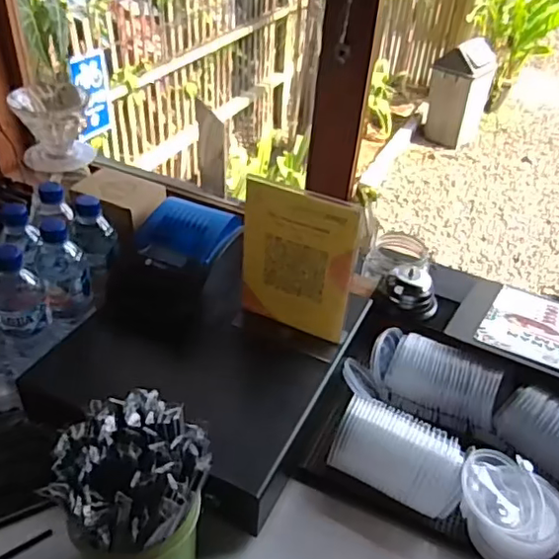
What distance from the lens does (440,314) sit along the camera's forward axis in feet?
2.89

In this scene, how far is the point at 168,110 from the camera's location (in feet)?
8.77

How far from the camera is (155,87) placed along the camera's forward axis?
2562 mm

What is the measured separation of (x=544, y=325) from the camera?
0.88 m

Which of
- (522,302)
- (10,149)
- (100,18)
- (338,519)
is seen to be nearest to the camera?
(338,519)

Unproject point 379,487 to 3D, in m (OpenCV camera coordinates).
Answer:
(0.116, 0.240, 0.667)

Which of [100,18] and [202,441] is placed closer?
[202,441]

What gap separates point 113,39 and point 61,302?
172.9cm

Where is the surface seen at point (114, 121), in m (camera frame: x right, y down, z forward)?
(-0.655, -0.624, 2.284)

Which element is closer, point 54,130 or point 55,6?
point 54,130

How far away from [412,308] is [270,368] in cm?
24.8

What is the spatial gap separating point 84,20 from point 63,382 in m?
1.69

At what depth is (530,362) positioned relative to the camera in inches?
29.55

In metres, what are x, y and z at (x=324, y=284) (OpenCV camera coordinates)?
(0.057, 0.007, 0.729)

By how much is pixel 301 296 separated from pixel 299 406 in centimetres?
14.0

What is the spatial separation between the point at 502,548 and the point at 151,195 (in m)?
0.64

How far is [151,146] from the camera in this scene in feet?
8.73

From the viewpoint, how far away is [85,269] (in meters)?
0.76

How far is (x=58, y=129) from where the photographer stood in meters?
0.86

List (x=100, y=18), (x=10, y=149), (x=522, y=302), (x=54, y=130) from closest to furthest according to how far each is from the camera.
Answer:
(x=54, y=130)
(x=522, y=302)
(x=10, y=149)
(x=100, y=18)

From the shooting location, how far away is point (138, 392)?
0.55m

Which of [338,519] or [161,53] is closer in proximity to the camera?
[338,519]

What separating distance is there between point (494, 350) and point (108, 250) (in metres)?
0.54
